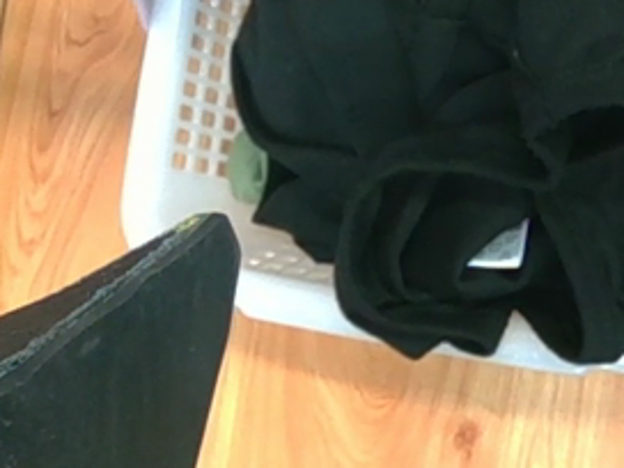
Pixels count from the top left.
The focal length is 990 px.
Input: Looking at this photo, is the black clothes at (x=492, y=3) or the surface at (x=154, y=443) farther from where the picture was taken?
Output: The black clothes at (x=492, y=3).
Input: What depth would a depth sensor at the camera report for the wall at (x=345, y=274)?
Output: I can't see the wall here.
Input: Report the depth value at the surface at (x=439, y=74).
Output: 0.337 meters.
